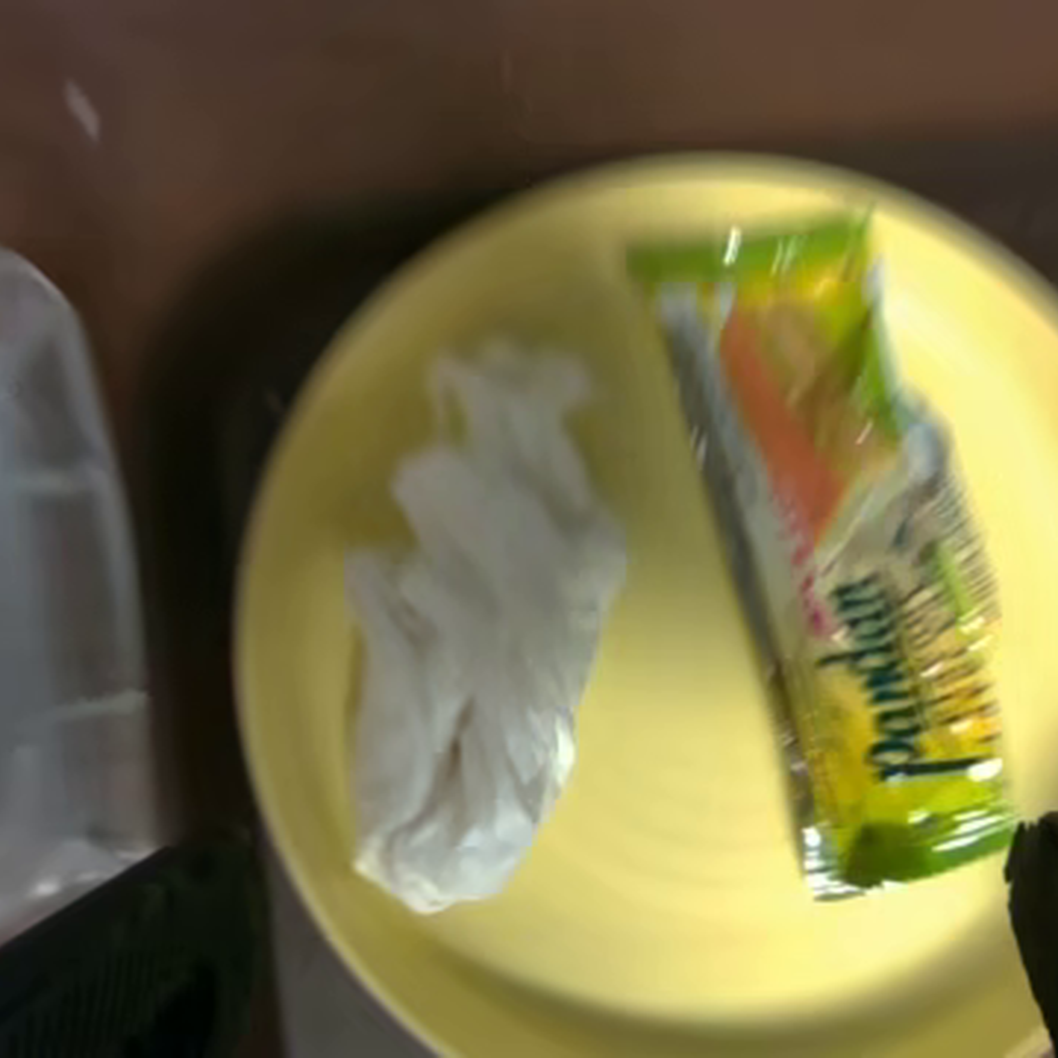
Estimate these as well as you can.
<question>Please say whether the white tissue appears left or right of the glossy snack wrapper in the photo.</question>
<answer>Left</answer>
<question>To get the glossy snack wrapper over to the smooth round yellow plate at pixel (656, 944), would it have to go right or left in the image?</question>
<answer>Left</answer>
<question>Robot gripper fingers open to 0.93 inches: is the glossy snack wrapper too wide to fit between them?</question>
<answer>Yep</answer>
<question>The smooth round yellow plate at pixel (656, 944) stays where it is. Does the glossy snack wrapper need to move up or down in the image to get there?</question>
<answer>Down</answer>
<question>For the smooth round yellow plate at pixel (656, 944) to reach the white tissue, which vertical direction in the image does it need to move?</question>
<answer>Up</answer>
